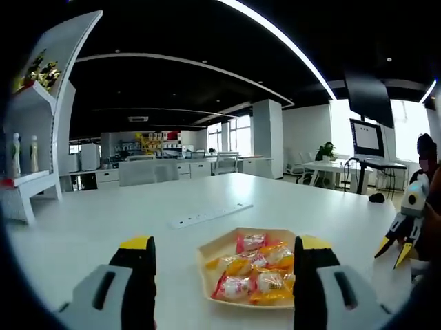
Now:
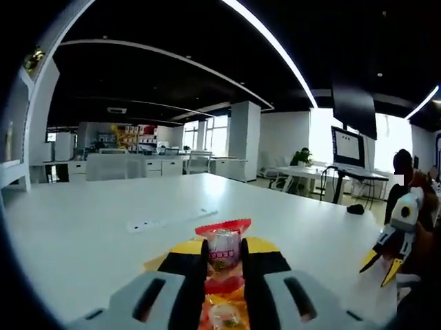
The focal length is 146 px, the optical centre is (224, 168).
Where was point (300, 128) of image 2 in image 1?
[321, 122]
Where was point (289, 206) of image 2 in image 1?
[316, 199]
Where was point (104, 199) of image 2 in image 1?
[142, 202]
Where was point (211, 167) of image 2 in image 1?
[239, 167]
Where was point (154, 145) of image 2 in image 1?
[179, 149]
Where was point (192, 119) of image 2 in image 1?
[215, 122]
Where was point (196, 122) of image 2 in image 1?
[219, 124]
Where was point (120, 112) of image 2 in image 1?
[142, 120]
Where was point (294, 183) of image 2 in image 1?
[320, 178]
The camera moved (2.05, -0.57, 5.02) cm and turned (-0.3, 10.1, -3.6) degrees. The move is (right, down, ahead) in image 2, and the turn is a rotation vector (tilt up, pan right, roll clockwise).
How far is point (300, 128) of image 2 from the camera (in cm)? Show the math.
In image 1: (321, 122)
Lens distortion: too large to triangulate
Depth by eye ≈ 402.4 cm
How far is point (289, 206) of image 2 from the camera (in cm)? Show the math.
In image 1: (316, 199)
Lens distortion: too large to triangulate
Depth by eye ≈ 53.3 cm
